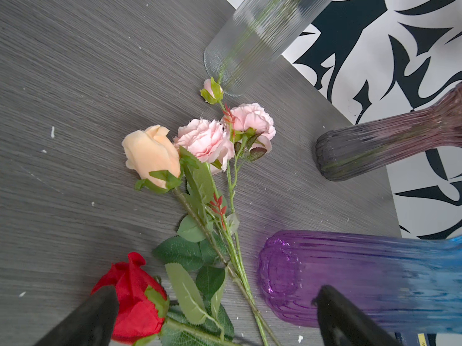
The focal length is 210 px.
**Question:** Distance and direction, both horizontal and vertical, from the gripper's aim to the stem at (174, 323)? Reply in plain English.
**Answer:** 3.2 centimetres left and 9.3 centimetres down in the gripper's own frame.

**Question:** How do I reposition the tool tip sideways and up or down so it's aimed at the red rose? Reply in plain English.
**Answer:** Correction is 5.1 centimetres left and 6.1 centimetres down.

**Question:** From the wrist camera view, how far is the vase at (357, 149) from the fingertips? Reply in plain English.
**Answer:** 40.8 centimetres from the fingertips.

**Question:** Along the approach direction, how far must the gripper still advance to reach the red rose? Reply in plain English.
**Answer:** 2.7 centimetres along the approach axis.

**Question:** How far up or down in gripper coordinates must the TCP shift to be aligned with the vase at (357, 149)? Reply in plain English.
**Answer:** In the gripper's own frame, the vertical correction needed to align with the vase at (357, 149) is 4.0 centimetres down.

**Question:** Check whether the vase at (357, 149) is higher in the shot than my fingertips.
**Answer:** Yes.

